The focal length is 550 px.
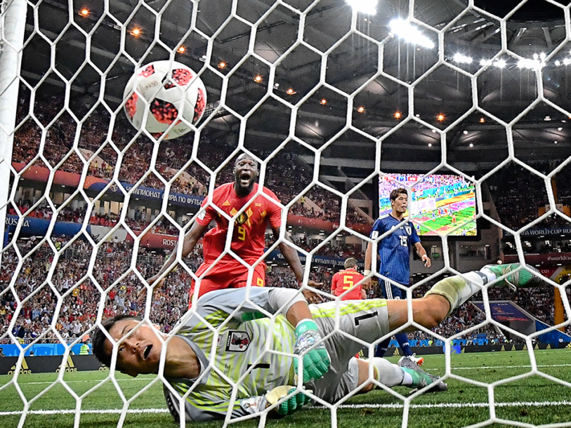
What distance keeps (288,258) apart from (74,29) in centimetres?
986

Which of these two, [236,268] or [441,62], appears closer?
[441,62]

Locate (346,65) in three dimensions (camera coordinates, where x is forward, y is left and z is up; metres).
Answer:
(13.84, -1.54, 3.76)

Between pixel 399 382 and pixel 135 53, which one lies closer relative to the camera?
pixel 399 382

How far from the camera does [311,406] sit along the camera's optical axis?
7.00 ft

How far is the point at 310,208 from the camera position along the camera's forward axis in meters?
17.3

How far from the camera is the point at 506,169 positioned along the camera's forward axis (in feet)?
64.7

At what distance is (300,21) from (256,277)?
132 cm

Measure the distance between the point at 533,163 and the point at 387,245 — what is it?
18.2 meters

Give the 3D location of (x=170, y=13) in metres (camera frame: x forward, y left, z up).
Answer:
(11.15, 2.36, 4.11)

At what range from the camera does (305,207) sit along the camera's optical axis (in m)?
17.0

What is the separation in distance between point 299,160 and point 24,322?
33.7 ft

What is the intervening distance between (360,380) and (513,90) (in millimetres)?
15454

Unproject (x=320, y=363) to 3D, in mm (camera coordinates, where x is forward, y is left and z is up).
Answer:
(1339, -86, -365)

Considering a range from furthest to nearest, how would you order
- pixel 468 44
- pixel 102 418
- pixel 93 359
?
pixel 468 44, pixel 93 359, pixel 102 418

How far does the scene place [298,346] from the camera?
4.46 ft

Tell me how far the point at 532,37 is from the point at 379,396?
12.5 meters

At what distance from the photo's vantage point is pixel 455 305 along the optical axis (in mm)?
1777

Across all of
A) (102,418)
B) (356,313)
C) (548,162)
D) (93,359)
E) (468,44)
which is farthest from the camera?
(548,162)

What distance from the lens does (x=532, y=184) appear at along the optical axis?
61.4 feet

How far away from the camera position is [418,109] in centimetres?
1620

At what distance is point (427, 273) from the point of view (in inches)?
697

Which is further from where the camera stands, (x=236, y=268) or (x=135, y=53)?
(x=135, y=53)
